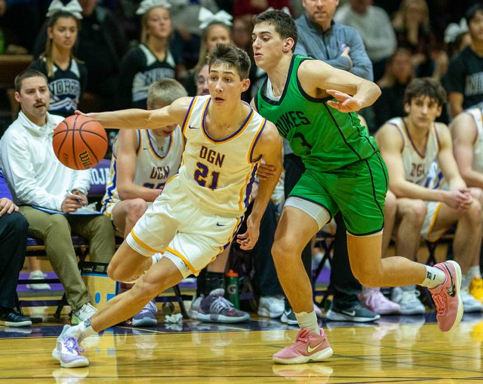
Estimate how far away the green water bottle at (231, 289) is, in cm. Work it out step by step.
Endpoints: (233, 270), (234, 306)
Actual size ≈ 31.8 cm
Size in the image = √((234 − 233)² + (306 − 270)²) = 36 px
Focal length ≈ 1560 px
Distance = focal length × actual size / size in the image = 1560 × 31.8 / 36 = 1378.0 cm
